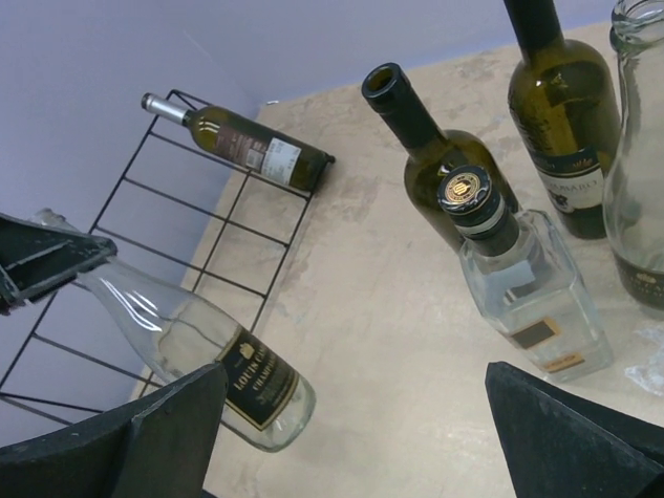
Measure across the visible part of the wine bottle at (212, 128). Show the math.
True span ≈ 29.3 cm
Opposite edges: (143, 99), (320, 175)
Apparent span = √((320 − 143)² + (175 − 99)²) = 193 px
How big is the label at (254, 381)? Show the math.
True span ≈ 7.8 cm
Opposite edges: (220, 354), (285, 406)
Apparent span = √((285 − 220)² + (406 − 354)²) = 83 px
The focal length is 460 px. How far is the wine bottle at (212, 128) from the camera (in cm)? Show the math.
Distance from the camera = focal length × true span / apparent span = 460 × 29.3 / 193 = 69.8 cm
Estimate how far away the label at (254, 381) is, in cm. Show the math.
Distance from the camera = focal length × true span / apparent span = 460 × 7.8 / 83 = 43.2 cm
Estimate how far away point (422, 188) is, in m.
0.352
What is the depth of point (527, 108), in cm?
34.1
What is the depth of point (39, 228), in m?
0.357
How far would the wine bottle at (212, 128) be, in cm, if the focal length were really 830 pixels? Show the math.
Distance from the camera = focal length × true span / apparent span = 830 × 29.3 / 193 = 126.0 cm
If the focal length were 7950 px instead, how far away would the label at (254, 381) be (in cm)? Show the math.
Distance from the camera = focal length × true span / apparent span = 7950 × 7.8 / 83 = 747.1 cm
